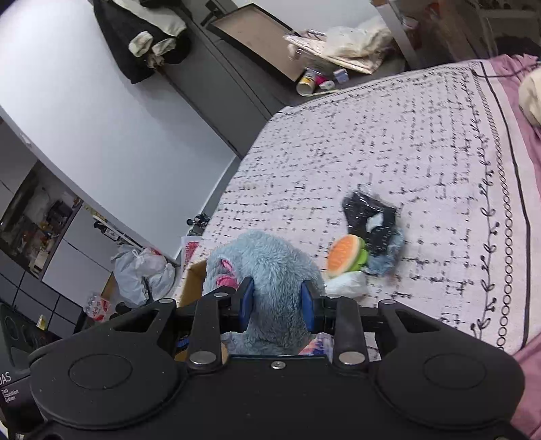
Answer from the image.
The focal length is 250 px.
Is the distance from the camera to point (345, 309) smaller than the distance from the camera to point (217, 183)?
yes
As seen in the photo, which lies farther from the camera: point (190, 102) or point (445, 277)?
point (190, 102)
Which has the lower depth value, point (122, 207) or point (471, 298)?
point (471, 298)
